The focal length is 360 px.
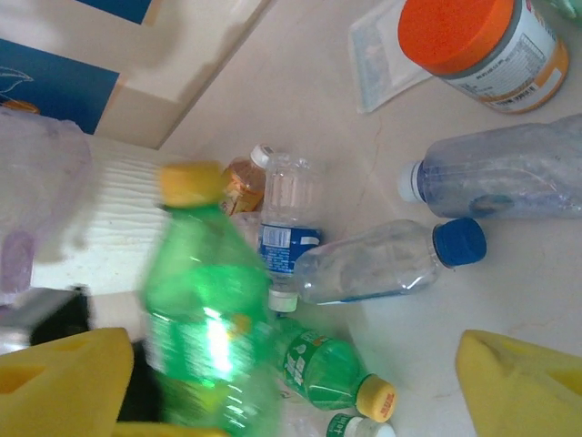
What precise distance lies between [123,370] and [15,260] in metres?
0.405

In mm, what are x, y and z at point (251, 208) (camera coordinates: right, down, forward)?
(-48, -13, 457)

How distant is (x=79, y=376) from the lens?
0.239 ft

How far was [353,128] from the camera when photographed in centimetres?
35.8

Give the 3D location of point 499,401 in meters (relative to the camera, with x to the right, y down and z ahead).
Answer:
(0.046, 0.040, 0.077)

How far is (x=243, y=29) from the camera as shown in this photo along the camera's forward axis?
1.868ft

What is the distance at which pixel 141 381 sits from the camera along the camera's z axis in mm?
225

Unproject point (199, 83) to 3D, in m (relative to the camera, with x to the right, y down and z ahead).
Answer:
(-0.173, -0.260, 0.686)

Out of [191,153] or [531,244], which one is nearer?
[531,244]

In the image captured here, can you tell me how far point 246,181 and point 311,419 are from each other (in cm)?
26.1

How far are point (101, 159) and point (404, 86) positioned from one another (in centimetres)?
38.2

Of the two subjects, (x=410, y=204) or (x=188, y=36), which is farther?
(x=188, y=36)

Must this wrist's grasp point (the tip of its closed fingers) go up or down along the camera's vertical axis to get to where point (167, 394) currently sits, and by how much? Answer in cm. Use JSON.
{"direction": "down", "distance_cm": 5.0}

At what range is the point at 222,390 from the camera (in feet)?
0.529

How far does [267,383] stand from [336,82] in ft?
1.022

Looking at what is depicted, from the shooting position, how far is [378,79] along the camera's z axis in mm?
331

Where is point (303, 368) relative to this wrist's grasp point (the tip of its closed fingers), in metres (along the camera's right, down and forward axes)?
(0.011, 0.095, 0.213)

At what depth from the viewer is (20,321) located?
170mm

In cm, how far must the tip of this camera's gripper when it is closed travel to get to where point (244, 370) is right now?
8.2

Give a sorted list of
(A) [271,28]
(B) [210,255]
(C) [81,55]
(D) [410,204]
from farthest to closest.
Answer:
(C) [81,55], (A) [271,28], (D) [410,204], (B) [210,255]

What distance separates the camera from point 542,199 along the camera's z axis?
0.190 meters

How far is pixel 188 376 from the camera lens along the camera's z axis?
160mm

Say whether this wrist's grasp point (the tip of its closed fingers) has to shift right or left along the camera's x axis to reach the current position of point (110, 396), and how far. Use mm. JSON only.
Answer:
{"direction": "left", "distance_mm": 44}

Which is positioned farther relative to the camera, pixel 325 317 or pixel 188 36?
pixel 188 36

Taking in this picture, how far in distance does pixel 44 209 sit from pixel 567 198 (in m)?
0.471

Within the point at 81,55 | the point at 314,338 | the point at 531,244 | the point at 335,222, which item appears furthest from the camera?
the point at 81,55

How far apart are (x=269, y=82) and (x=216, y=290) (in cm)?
38.9
